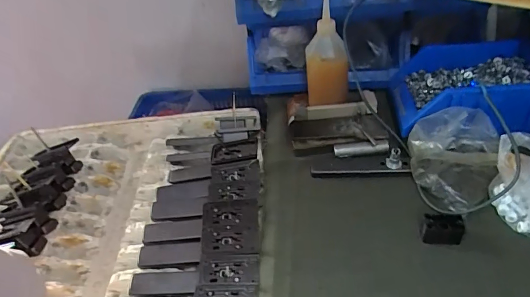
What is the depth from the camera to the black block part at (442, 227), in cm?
52.1
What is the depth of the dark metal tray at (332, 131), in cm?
66.1
